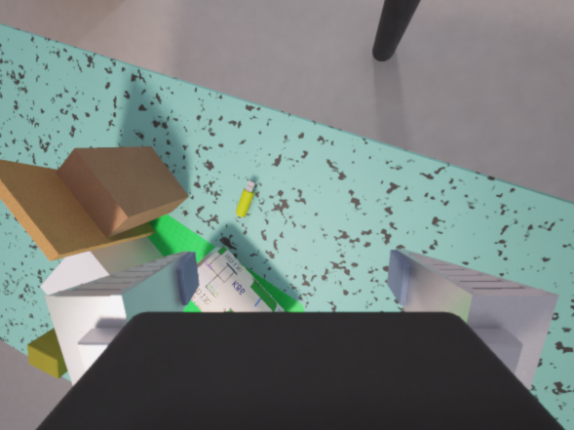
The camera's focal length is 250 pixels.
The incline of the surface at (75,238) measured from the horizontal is 66°.
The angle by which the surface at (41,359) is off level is 1°.
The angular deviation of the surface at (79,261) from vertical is 90°.
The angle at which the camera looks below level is 69°.
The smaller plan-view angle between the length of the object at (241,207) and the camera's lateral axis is 67°.
